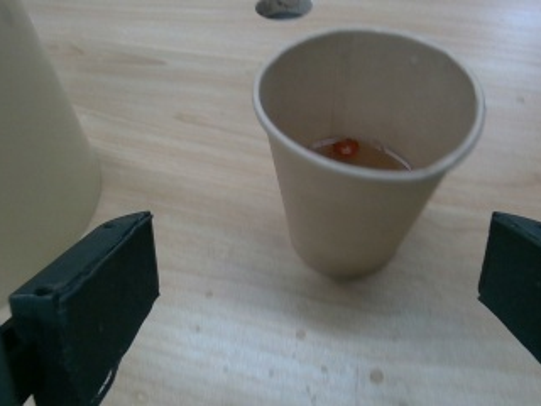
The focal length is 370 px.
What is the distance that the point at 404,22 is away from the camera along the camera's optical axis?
0.957ft

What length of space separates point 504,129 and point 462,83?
0.116m

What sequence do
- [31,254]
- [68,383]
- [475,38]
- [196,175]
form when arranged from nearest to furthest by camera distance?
[68,383], [31,254], [196,175], [475,38]

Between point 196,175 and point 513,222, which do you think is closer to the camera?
point 513,222

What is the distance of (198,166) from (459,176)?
0.473ft

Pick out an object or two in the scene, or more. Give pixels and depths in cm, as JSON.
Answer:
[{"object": "little reddish liquid", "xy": [355, 153], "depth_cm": 16.6}]

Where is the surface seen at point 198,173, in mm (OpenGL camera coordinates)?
(-40, 17, -208)

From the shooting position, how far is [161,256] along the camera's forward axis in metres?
0.178

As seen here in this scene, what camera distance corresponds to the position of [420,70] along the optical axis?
0.451 ft

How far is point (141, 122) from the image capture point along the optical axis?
0.237 metres

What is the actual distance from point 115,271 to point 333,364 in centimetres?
10.3

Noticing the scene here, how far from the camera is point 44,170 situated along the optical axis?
16.3cm

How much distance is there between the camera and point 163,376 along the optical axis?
0.146m

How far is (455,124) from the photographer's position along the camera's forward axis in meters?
0.129

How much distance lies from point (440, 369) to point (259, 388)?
0.232 ft

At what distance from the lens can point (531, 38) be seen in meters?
0.270

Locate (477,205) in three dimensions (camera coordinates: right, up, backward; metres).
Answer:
(0.106, -0.001, -0.183)

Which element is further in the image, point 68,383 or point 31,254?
point 31,254
